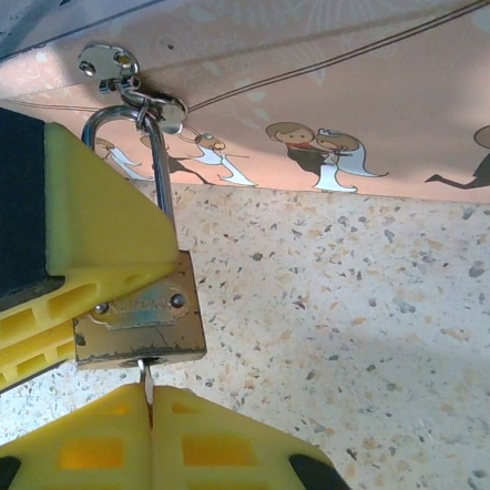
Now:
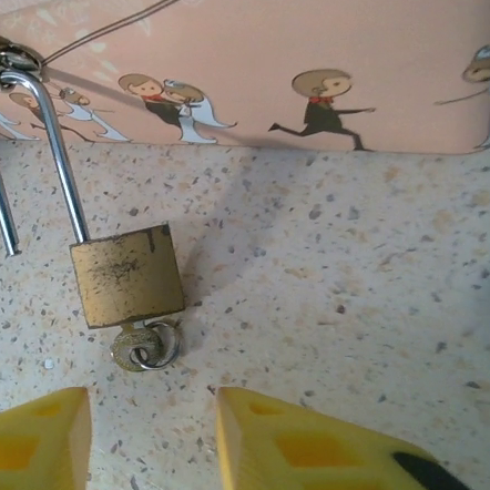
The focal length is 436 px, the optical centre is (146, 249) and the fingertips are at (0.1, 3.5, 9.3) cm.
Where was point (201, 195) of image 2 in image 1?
[335, 243]
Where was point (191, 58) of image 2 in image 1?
[359, 107]
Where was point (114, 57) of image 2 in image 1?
[271, 105]
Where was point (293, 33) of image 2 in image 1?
out of view
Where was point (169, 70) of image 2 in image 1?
[329, 119]
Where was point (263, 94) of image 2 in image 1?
[433, 145]
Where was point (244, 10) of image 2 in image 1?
[442, 61]
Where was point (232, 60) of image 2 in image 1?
[407, 110]
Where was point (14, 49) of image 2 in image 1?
[165, 96]
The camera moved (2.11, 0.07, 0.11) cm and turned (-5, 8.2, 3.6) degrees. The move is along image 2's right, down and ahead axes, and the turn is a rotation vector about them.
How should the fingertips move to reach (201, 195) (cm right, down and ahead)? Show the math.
In image 1: (335, 243)
Lens distortion: small
Without the rotation = (335, 243) rotated by (5, -8.2, -3.6) degrees = (264, 197)
Parallax in x = 264 - 201 = 63 px
Pixels from centre = 264 - 146 = 118 px
Depth = (focal length * move right - pixels from centre * move ahead) / parallax = (436 * 2.11 - 118 * 0.11) / 63 = (919.96 - 12.98) / 63 = 906.98 / 63 = 14.4 cm
Right of the camera = (x - centre x) * depth / focal length = (201 - 146) * 14.4 / 436 = 1.8 cm
Down from the camera = (y - centre y) * depth / focal length = (195 - 249) * 14.4 / 436 = -1.8 cm
From the fingertips = (right, down, depth) - fingertips = (1.8, -1.8, 14.4) - (0.1, 3.5, 9.3) = (1.7, -5.3, 5.1) cm
If I closed now, would that point be between the fingertips? no
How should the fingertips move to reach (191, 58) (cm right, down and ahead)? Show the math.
In image 1: (359, 107)
Lens distortion: small
Without the rotation = (359, 107) rotated by (5, -8.2, -3.6) degrees = (282, 62)
Parallax in x = 282 - 191 = 91 px
Pixels from centre = 282 - 146 = 136 px
Depth = (focal length * move right - pixels from centre * move ahead) / parallax = (436 * 2.11 - 136 * 0.11) / 91 = (919.96 - 14.96) / 91 = 905 / 91 = 9.9 cm
Right of the camera = (x - centre x) * depth / focal length = (191 - 146) * 9.9 / 436 = 1.0 cm
Down from the camera = (y - centre y) * depth / focal length = (58 - 249) * 9.9 / 436 = -4.3 cm
From the fingertips = (right, down, depth) - fingertips = (1.0, -4.3, 9.9) - (0.1, 3.5, 9.3) = (0.9, -7.8, 0.6) cm
If I closed now, would that point be between the fingertips? no
